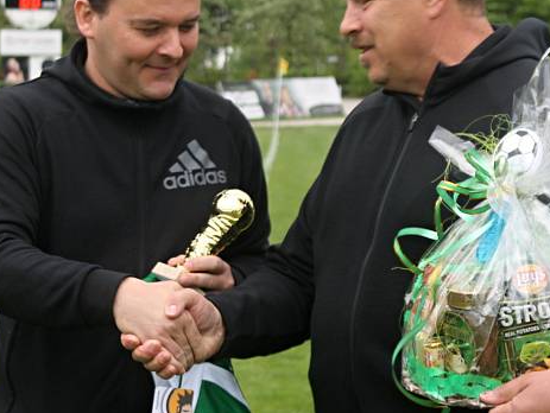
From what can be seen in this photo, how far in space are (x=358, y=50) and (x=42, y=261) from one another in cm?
83

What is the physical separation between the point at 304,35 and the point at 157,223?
55355mm

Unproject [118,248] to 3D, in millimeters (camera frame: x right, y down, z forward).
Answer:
(-359, 97, 3496)

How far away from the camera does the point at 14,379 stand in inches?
137

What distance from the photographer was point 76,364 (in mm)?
3460

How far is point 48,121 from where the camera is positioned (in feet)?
11.5

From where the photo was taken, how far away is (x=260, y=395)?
29.5ft

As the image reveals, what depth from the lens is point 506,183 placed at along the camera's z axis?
2998mm

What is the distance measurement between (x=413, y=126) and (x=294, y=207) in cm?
1564

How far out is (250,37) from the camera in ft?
195

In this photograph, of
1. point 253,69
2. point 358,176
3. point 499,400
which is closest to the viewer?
point 499,400

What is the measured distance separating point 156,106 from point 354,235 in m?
0.59

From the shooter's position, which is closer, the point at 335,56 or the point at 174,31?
the point at 174,31

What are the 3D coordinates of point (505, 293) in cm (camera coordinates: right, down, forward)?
(44, 17, 290)

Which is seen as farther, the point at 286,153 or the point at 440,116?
the point at 286,153

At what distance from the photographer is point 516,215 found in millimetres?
2991

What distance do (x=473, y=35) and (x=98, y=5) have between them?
854 millimetres

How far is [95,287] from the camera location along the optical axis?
322cm

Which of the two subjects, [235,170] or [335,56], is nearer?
[235,170]

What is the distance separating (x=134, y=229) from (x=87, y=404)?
0.41 meters

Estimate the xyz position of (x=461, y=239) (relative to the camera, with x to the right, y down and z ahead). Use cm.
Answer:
(37, 6, 302)

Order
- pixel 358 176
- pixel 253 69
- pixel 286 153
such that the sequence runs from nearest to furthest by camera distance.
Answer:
pixel 358 176 → pixel 286 153 → pixel 253 69

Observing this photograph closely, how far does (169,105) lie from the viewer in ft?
11.8
